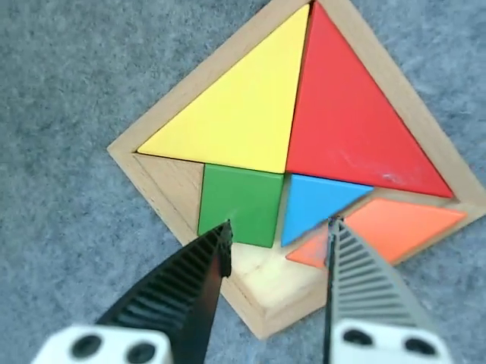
the spot where the green square at pixel (239,205) is: what camera-relative move (left/right, up/down, forward/back) gets the tray at pixel (168,180) there? Answer in centimeters.

3.3 cm right, 1.1 cm down, 0.3 cm back

Hey, can you tell me if the green square is narrower than 9 cm?

yep

